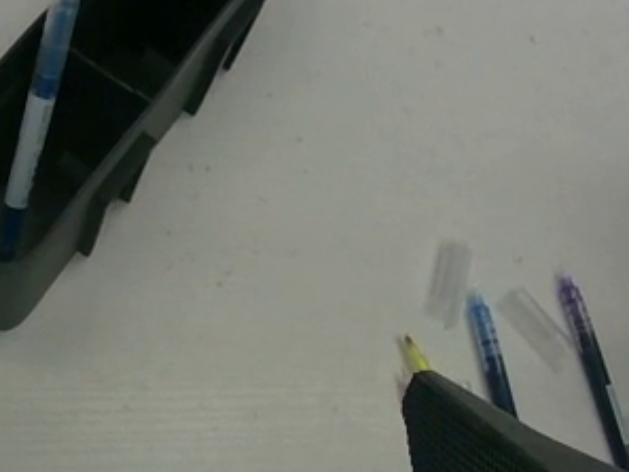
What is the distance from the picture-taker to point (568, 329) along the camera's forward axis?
17.39 inches

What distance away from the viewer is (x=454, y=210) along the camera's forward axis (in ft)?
1.45

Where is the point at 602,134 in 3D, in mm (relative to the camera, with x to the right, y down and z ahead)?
(160, -56, 496)

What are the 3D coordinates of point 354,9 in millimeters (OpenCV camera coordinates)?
(20, -123, 466)

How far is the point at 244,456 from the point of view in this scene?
0.36 m

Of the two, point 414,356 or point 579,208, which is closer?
point 414,356

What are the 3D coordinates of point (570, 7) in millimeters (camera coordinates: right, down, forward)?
(149, -134, 523)

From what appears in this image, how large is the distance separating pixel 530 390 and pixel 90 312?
0.22 meters

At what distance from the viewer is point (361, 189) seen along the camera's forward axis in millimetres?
428

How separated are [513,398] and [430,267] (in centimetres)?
7.5

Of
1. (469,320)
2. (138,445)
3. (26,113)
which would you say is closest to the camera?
(26,113)

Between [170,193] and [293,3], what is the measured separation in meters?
0.14

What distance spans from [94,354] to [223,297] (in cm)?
6.6

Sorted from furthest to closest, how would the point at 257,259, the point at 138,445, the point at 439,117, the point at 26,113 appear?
1. the point at 439,117
2. the point at 257,259
3. the point at 138,445
4. the point at 26,113

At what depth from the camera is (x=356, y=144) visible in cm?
43.6

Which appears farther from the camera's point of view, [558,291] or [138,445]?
[558,291]

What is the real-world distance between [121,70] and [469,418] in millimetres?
311

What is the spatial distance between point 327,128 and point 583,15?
191 mm

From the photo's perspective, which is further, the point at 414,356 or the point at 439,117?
the point at 439,117

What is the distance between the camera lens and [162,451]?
0.35 m

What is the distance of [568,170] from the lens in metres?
0.48

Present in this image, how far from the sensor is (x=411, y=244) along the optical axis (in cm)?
42.7

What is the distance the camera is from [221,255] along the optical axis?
15.28 inches
